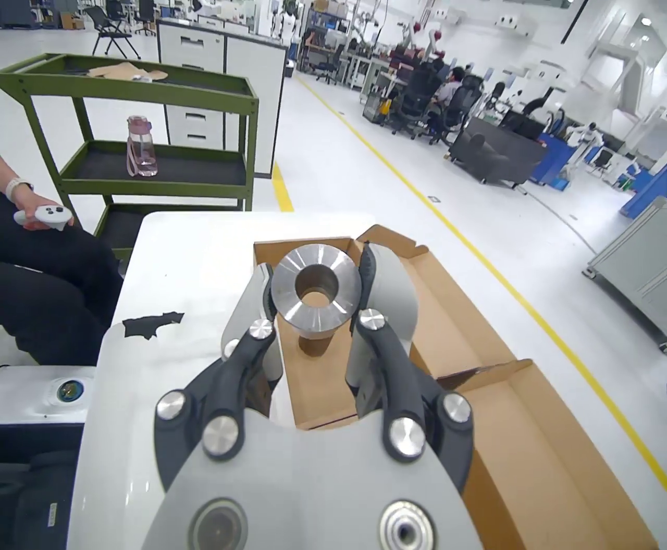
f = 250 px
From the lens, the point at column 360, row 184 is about 213.7 centimetres away.
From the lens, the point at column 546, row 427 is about 37.3 centimetres away.
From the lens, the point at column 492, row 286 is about 151.6 centimetres away.
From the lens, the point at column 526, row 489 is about 27.6 centimetres away.
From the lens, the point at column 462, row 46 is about 458.0 centimetres away.
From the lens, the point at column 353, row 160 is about 247.3 centimetres away.
